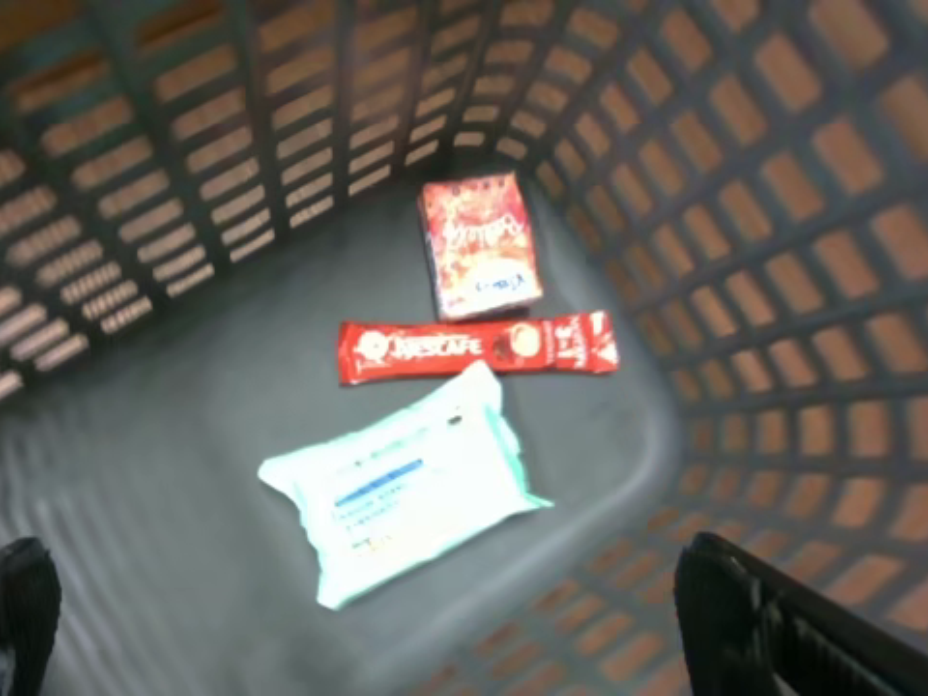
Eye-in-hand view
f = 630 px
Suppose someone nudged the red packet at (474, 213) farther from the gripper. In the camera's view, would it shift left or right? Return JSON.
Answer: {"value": "right"}
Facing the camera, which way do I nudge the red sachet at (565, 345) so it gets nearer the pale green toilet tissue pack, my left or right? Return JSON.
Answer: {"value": "right"}
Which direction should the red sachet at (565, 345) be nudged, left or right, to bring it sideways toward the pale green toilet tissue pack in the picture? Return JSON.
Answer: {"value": "left"}
